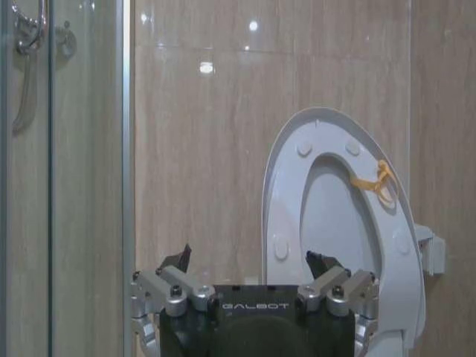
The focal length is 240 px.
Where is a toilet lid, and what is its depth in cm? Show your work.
Pixel: (316, 212)
Opposite edges: (262, 227), (413, 227)
Size in the image = 413 - 262 = 151 px
Physical size ≈ 35.8 cm
Depth = focal length × physical size / size in the image = 240 × 35.8 / 151 = 56.9 cm
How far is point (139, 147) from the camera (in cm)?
83.8
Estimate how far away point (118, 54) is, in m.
0.806
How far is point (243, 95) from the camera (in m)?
0.864
